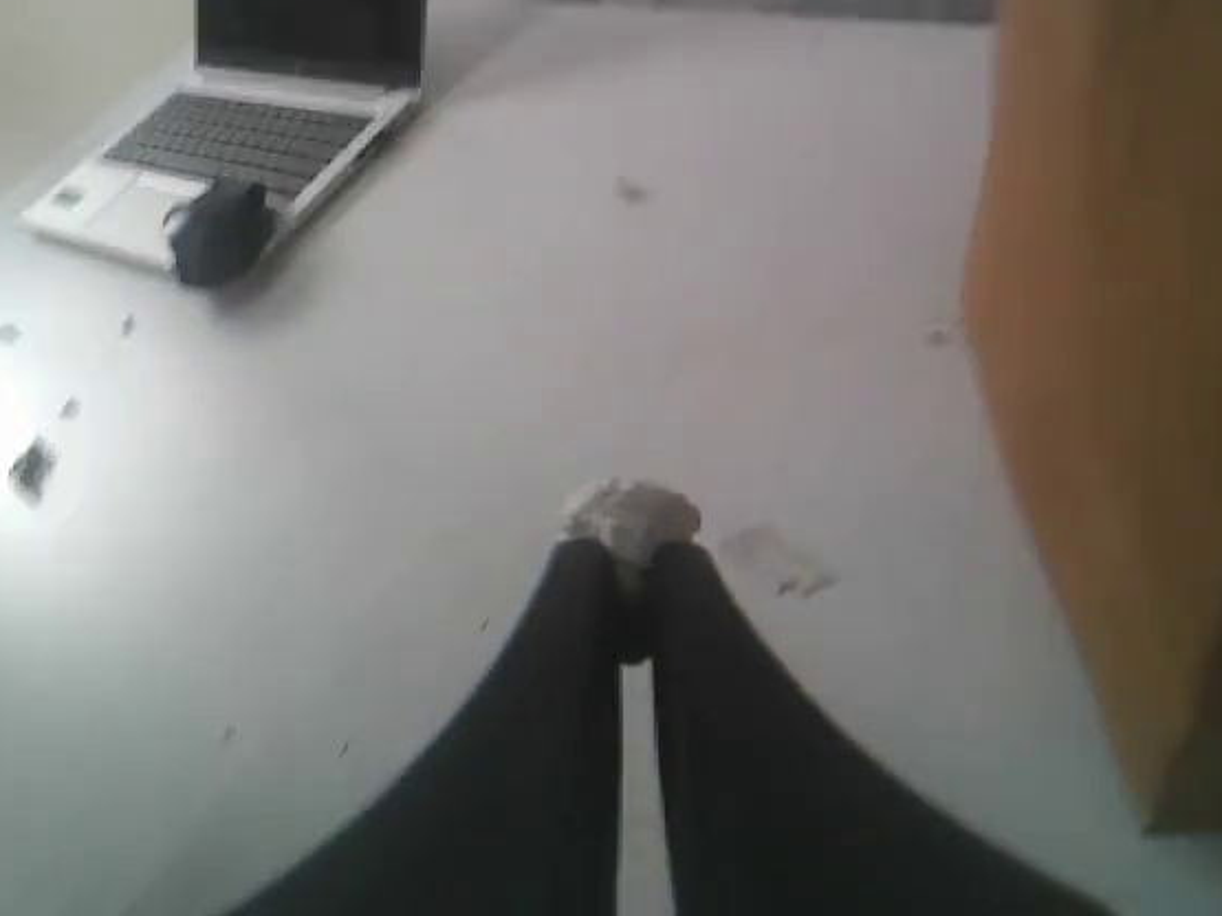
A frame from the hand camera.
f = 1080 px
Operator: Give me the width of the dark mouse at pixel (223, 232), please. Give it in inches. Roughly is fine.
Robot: Side to side, the width of the dark mouse at pixel (223, 232) is about 3 inches.
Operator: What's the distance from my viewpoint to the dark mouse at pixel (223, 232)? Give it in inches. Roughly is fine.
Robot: The camera sees the dark mouse at pixel (223, 232) at a depth of 27 inches.
